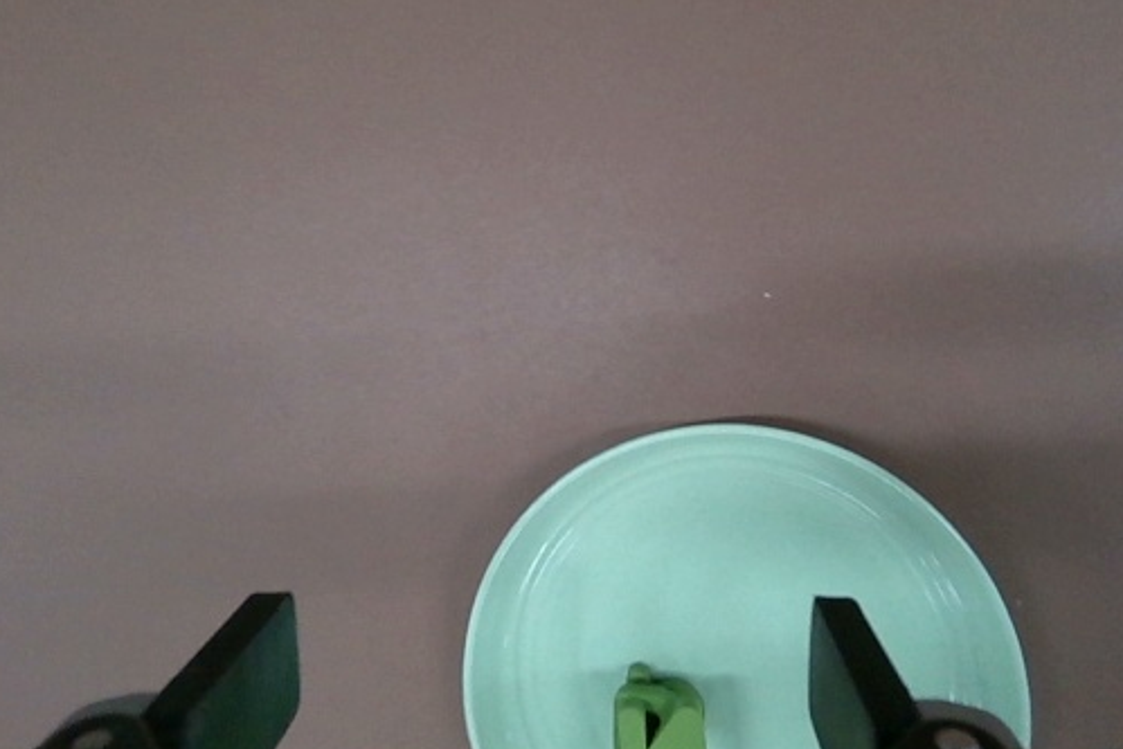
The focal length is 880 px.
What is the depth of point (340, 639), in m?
0.365
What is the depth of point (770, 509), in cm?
32.7
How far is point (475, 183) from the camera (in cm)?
35.1
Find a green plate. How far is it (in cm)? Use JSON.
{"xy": [683, 552], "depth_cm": 33.4}
